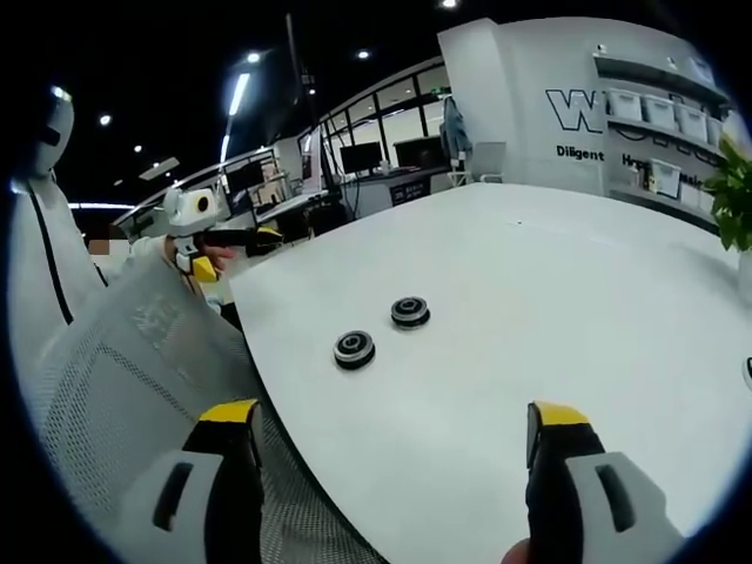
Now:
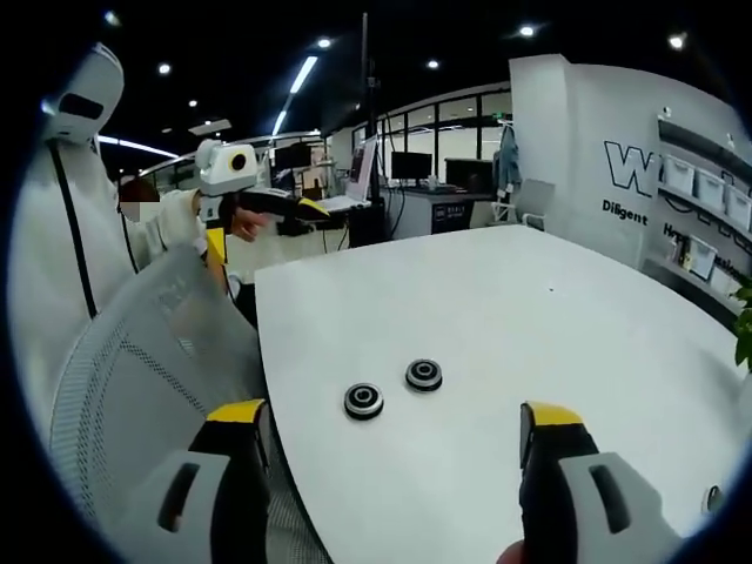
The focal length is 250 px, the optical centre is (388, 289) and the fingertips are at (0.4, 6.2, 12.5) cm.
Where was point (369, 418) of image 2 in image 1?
[361, 365]
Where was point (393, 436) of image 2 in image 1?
[387, 379]
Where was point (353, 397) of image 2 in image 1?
[341, 346]
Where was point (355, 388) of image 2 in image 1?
[343, 337]
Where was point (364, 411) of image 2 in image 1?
[355, 357]
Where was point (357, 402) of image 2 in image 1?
[347, 349]
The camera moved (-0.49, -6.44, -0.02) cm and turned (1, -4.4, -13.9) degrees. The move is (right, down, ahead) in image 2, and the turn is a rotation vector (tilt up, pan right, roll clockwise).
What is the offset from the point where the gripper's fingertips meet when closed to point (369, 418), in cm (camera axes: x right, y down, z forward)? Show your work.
Match in image 1: (361, 365)
Lens distortion: too large to triangulate
Estimated depth: about 23.9 cm
Right of the camera: about -2.0 cm
Down from the camera: about 13.7 cm
Offset = (right, down, depth) - fingertips = (-2.0, 13.7, 23.9) - (0.4, 6.2, 12.5) = (-2.4, 7.5, 11.4) cm
If I closed now, would that point be between the fingertips? no
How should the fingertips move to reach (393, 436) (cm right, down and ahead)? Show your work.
Match in image 1: (387, 379)
Lens distortion: too large to triangulate
Estimated depth: about 22.2 cm
Right of the camera: about 0.5 cm
Down from the camera: about 15.0 cm
Offset = (right, down, depth) - fingertips = (0.5, 15.0, 22.2) - (0.4, 6.2, 12.5) = (0.1, 8.8, 9.7) cm
If I closed now, would that point be between the fingertips? no
